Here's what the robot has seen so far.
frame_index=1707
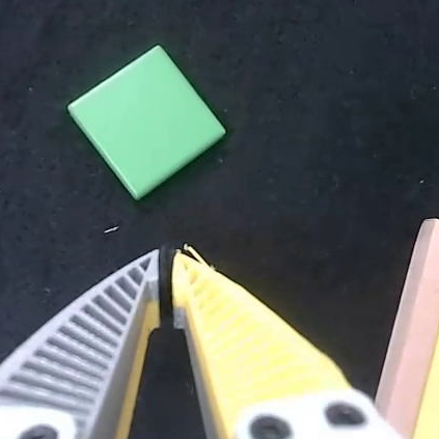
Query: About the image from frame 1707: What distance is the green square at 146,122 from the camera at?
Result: around 14.4 centimetres
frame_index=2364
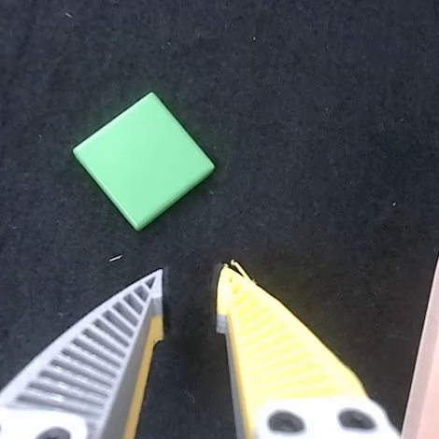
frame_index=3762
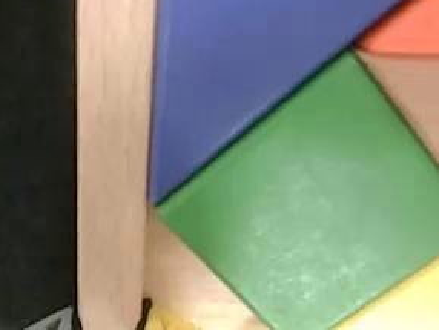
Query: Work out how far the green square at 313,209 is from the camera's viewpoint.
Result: around 10.2 centimetres
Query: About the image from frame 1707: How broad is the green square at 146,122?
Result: around 3.5 centimetres
